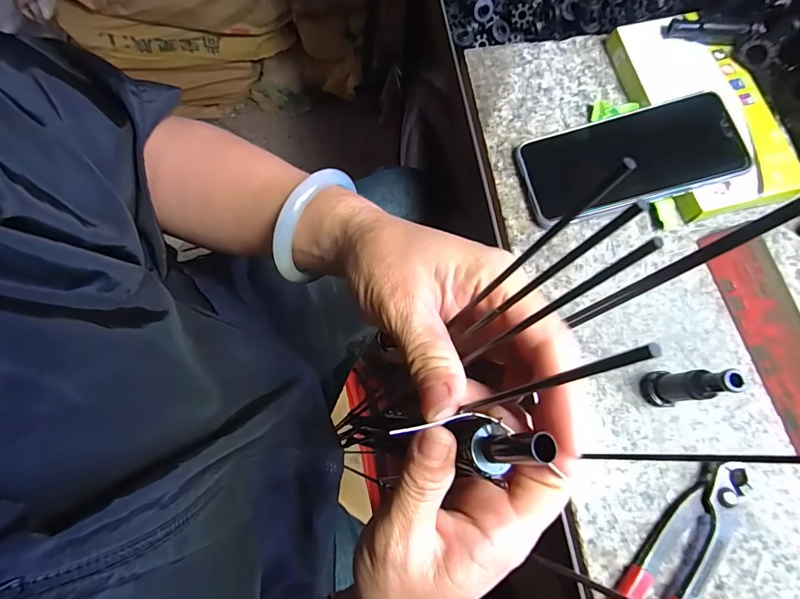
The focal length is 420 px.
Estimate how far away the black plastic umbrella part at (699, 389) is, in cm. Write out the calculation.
Opposite edges: (639, 390), (745, 385)
Actual size across the view ≈ 6.7 cm
Size in the image = √((745 − 639)² + (390 − 385)²) = 106 px
Distance = focal length × actual size ÷ size in the image = 420 × 6.7 ÷ 106 = 26.5 cm
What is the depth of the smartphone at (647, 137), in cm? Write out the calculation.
Opposite edges: (525, 189), (737, 129)
Actual size across the view ≈ 16.9 cm
Size in the image = √((737 − 525)² + (189 − 129)²) = 220 px
Distance = focal length × actual size ÷ size in the image = 420 × 16.9 ÷ 220 = 32.3 cm
